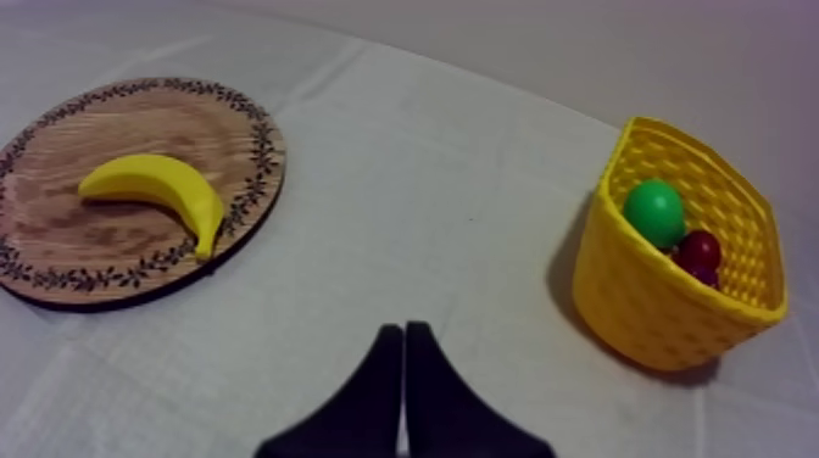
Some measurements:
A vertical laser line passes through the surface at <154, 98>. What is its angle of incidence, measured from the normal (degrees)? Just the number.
11

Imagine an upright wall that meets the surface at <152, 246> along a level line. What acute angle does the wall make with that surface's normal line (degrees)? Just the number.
11

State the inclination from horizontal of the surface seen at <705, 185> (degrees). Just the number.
83

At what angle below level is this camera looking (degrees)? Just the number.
44

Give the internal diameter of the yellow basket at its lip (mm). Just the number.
218

